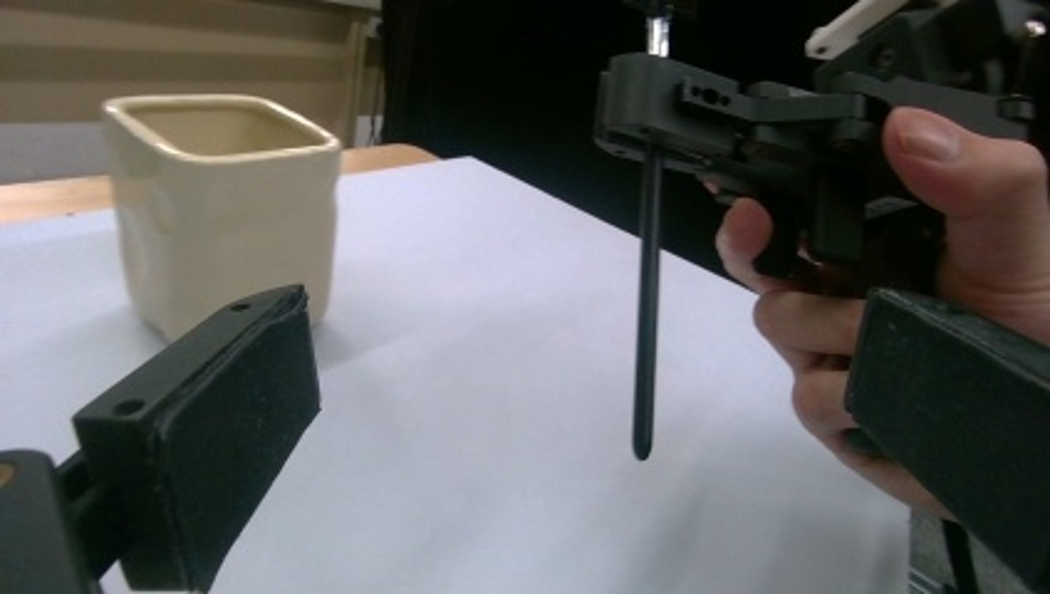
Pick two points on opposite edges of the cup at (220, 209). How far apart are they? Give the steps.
Actual size: about 9.7 cm
Edges: (117, 221), (332, 198)
Size in the image = sqrt((332 - 117)^2 + (221 - 198)^2) = 216 px
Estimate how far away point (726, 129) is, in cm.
16.1
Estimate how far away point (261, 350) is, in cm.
7.5
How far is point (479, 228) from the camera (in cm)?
47.6
